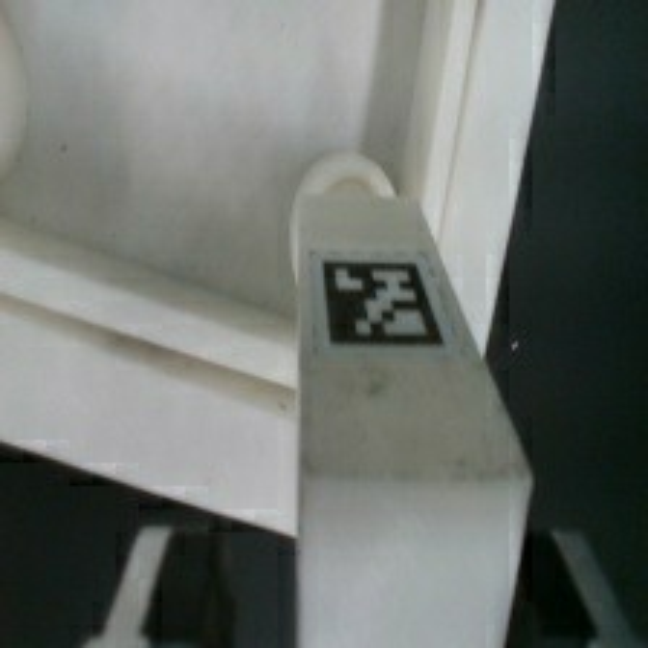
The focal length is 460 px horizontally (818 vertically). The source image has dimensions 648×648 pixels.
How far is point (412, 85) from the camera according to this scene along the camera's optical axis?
15.5 centimetres

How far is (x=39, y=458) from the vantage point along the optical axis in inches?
6.06

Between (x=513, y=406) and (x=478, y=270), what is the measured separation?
5.5 cm

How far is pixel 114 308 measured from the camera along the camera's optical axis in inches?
4.93

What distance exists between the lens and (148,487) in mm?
132

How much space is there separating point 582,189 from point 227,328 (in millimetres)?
135

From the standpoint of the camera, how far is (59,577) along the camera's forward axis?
0.160 m

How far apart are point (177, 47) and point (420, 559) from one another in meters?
0.120

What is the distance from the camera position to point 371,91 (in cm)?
15.4

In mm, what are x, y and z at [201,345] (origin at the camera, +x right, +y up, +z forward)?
(-36, -4, 129)

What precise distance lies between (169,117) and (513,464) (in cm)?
12.2

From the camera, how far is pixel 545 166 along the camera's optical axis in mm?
169

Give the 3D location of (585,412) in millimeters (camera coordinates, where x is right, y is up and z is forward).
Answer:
(104, -21, 186)

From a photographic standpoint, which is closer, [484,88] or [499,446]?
[499,446]

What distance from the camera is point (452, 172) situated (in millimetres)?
135

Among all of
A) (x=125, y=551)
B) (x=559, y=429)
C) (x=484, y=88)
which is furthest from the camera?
(x=559, y=429)

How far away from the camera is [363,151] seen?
0.156 m

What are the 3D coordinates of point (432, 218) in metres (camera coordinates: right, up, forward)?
(0.031, 0.017, 0.136)

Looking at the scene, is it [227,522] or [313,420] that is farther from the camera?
[227,522]

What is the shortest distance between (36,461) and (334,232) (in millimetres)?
118

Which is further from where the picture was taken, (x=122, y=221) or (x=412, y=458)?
(x=122, y=221)

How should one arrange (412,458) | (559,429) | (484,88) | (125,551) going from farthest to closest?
(559,429) > (125,551) > (484,88) > (412,458)

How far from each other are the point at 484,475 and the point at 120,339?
0.104 meters
